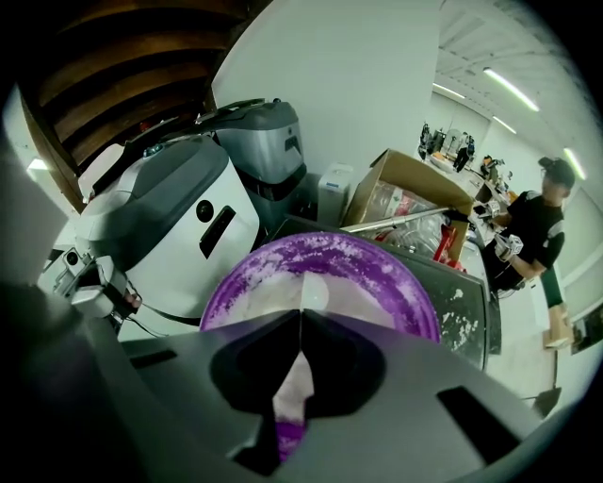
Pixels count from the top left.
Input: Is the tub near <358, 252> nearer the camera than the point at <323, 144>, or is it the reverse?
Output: The tub near <358, 252> is nearer the lens.
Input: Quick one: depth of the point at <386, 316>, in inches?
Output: Approximately 5.1 inches.
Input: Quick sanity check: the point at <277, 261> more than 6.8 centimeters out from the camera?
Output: Yes.
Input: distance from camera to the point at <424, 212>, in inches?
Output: 19.8 inches, roughly.
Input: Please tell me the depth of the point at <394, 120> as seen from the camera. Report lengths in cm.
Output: The camera is 64.8 centimeters from the point at <394, 120>.
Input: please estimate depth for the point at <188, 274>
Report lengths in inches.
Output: Approximately 11.0 inches.
